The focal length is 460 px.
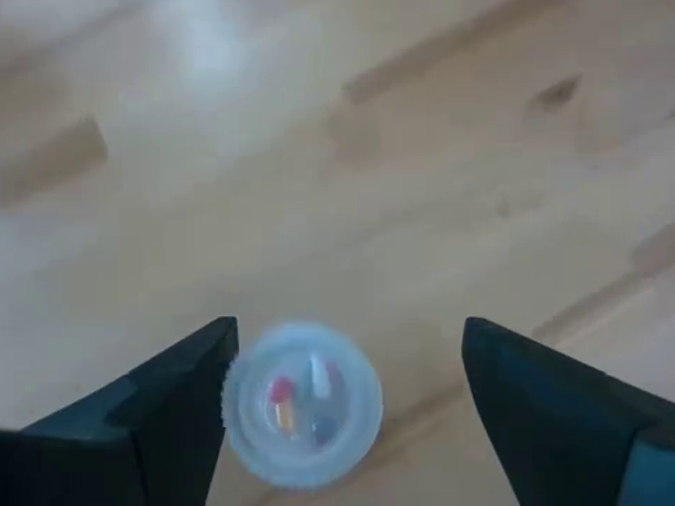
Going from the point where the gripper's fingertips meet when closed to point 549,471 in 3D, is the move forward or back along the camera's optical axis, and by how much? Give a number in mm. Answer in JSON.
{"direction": "back", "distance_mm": 34}

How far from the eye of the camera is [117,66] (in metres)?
0.192

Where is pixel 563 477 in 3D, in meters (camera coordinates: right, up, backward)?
(0.035, -0.035, -0.073)

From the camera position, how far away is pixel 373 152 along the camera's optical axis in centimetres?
17.1

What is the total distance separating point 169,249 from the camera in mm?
164

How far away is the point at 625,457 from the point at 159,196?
16.0cm

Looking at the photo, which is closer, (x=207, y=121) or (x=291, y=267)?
(x=291, y=267)

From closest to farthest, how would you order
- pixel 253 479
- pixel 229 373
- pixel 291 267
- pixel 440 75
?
pixel 229 373 → pixel 253 479 → pixel 291 267 → pixel 440 75

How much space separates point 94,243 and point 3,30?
12.6 centimetres

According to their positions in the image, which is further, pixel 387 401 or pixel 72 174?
pixel 72 174

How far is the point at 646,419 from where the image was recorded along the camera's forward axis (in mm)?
63

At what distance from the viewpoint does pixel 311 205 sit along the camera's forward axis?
0.166 meters

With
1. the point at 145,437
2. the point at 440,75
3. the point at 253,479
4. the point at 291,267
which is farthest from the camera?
the point at 440,75

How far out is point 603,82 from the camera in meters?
0.174

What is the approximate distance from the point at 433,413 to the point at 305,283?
2.30 inches

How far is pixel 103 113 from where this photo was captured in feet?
0.607

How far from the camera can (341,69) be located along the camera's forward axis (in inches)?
7.23

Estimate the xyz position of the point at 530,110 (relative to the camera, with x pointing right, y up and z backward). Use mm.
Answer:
(71, 53, -172)

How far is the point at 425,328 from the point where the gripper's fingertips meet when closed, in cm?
4.7

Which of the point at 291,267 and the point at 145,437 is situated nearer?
the point at 145,437

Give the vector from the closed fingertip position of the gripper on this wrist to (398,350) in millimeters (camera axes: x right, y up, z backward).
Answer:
(16, -11, -38)

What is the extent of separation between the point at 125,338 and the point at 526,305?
136 mm

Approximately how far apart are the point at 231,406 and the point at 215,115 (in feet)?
0.419

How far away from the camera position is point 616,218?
6.20 inches

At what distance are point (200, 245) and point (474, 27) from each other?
0.454 ft

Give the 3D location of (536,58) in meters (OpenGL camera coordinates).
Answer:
(0.076, 0.075, -0.179)

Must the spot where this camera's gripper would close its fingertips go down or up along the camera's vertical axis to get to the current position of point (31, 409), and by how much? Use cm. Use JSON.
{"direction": "down", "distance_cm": 3.4}
